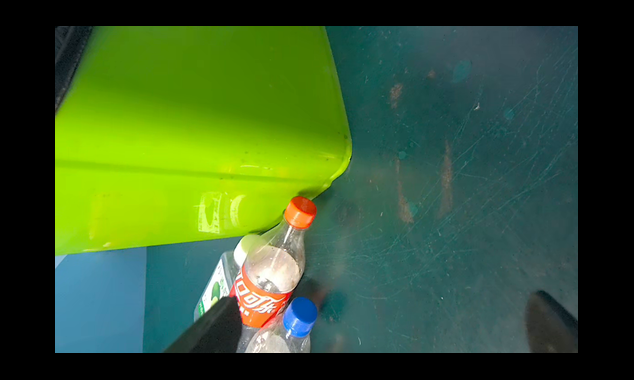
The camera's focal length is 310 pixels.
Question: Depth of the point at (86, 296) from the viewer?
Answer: 85.7 cm

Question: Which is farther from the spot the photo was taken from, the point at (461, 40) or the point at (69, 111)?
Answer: the point at (461, 40)

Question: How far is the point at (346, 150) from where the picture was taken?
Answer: 31.8 cm

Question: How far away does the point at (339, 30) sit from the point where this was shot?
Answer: 35.4 cm

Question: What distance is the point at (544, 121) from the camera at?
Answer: 17.3 cm

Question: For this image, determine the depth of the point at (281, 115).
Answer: 27.3 cm

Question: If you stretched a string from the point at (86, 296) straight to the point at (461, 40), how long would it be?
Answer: 95.0 cm

